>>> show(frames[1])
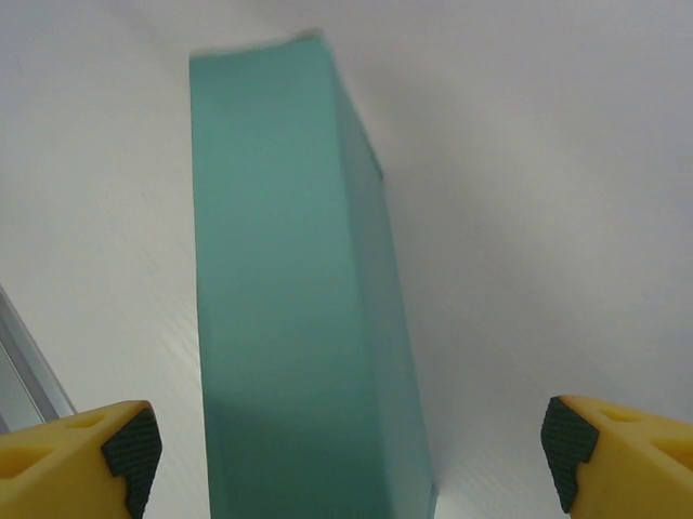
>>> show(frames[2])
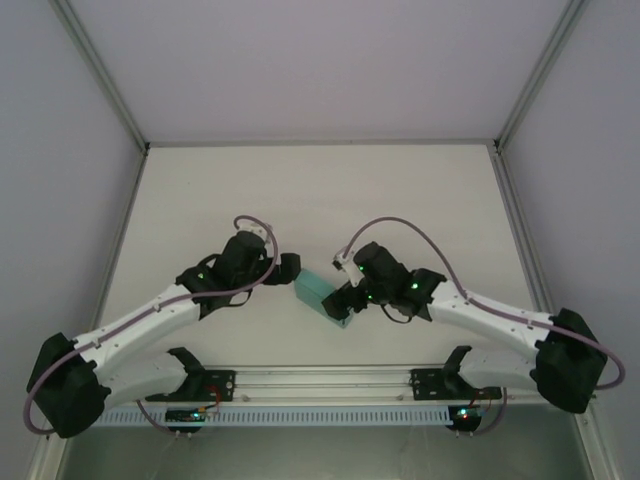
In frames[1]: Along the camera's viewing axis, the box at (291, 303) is 9 centimeters out.
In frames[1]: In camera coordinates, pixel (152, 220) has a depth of 25 centimeters.
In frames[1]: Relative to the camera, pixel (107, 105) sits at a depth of 28 centimeters.
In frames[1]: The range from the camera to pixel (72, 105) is 28 centimeters.
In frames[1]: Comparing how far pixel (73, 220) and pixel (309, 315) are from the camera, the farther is pixel (73, 220).
